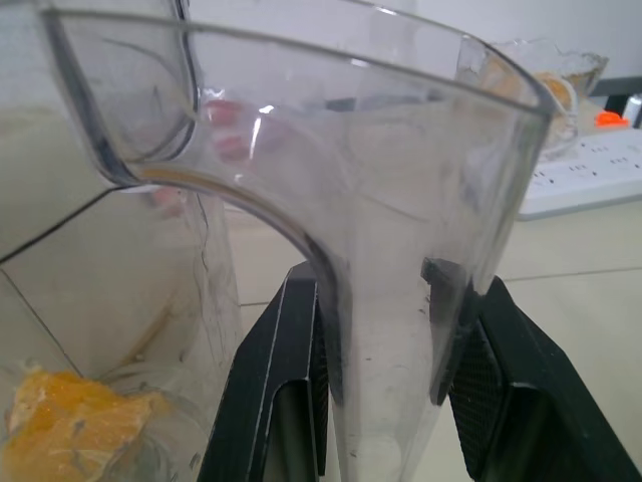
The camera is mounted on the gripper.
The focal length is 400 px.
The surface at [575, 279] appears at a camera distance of 27.5 centimeters.
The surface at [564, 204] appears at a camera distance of 33.7 centimeters.
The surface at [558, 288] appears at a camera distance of 26.9 centimeters.
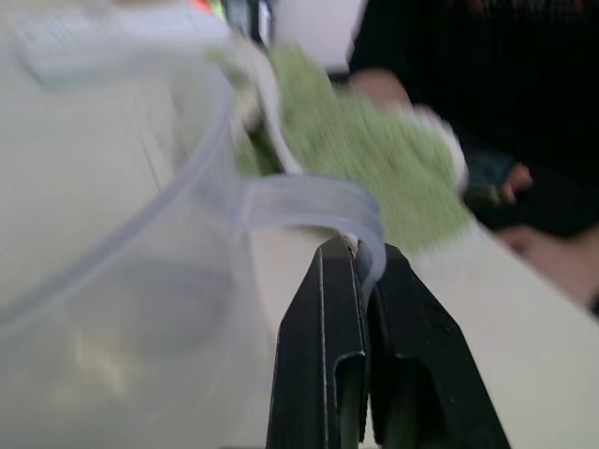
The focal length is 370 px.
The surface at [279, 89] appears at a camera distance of 21.3 centimeters.
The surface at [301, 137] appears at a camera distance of 19.4 centimeters.
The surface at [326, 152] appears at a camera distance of 19.2 centimeters.
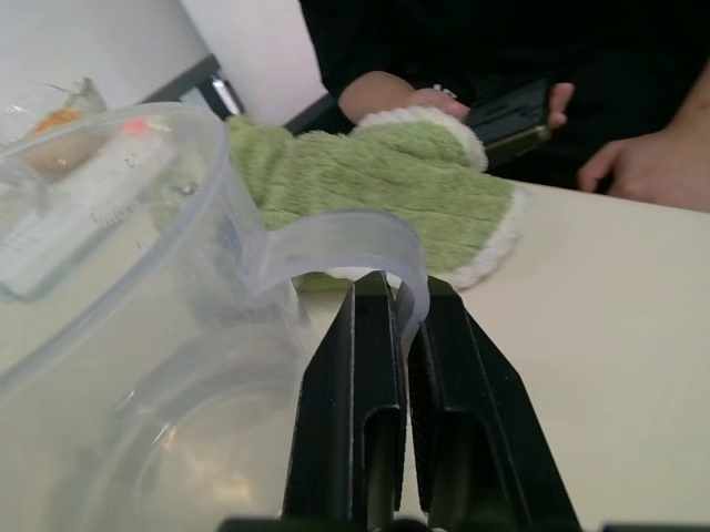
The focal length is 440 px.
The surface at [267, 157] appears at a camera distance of 22.0 centimeters.
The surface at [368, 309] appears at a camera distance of 7.4 centimeters.
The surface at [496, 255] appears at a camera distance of 19.2 centimeters.
